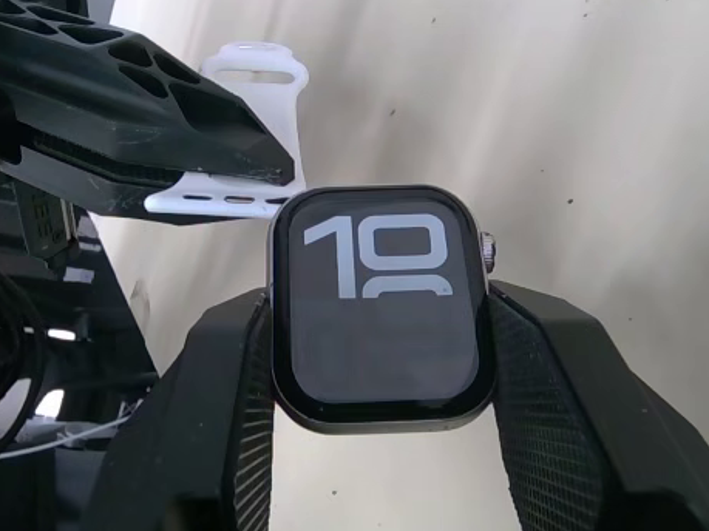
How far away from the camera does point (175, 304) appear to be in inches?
12.37

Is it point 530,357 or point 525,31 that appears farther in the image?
point 525,31

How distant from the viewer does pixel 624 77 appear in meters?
0.124

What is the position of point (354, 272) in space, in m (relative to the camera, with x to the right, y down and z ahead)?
(0.000, 0.001, 0.099)

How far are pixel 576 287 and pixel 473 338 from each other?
4.2cm

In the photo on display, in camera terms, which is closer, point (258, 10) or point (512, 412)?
point (512, 412)

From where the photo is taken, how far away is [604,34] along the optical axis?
0.425 feet

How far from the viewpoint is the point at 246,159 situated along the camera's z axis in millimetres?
122

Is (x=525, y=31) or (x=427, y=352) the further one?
(x=525, y=31)

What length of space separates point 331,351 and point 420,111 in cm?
10.2

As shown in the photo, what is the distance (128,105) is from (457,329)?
0.070 meters

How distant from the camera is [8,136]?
12.2 cm

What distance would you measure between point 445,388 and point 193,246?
237mm

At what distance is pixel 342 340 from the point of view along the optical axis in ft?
0.309

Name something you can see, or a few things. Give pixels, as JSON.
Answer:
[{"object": "white strap", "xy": [280, 114]}]

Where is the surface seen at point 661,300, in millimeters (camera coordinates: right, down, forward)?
(55, 6, 112)

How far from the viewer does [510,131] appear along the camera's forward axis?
0.147 m

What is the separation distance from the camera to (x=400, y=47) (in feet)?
0.618
